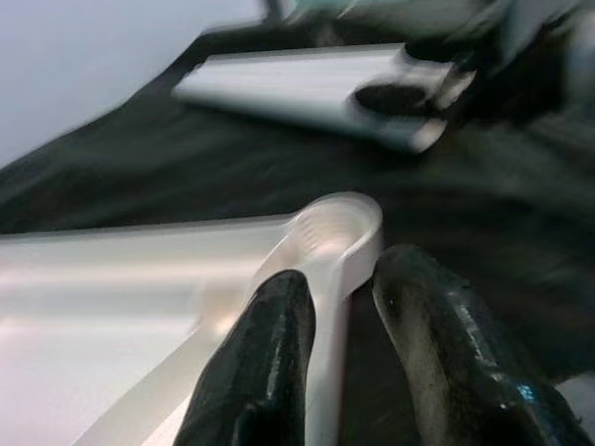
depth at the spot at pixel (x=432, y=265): 8.2 cm
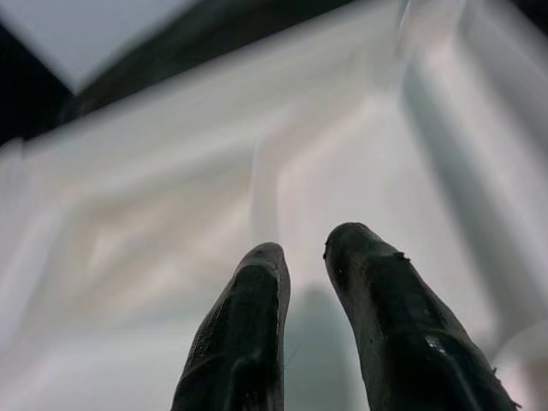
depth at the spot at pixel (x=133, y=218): 26.4 cm
